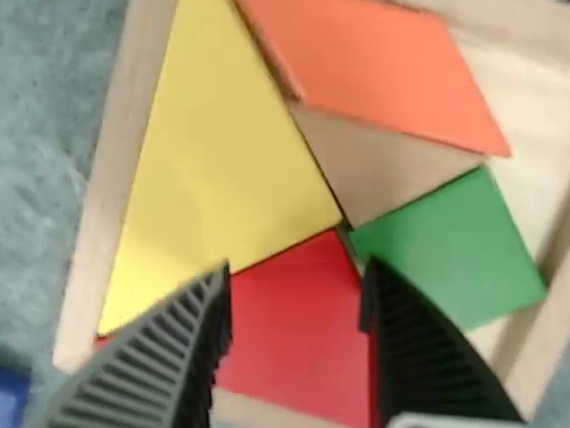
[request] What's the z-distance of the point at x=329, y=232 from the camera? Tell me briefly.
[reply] The point at x=329, y=232 is at a depth of 4.4 in.
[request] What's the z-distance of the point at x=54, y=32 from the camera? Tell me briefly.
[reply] The point at x=54, y=32 is at a depth of 4.4 in.
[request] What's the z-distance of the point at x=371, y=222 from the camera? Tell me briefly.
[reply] The point at x=371, y=222 is at a depth of 4.5 in.
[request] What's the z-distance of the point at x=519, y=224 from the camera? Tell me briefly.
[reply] The point at x=519, y=224 is at a depth of 4.6 in.
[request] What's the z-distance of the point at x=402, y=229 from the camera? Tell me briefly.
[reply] The point at x=402, y=229 is at a depth of 4.5 in.
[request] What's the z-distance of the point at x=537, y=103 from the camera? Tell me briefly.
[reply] The point at x=537, y=103 is at a depth of 4.3 in.
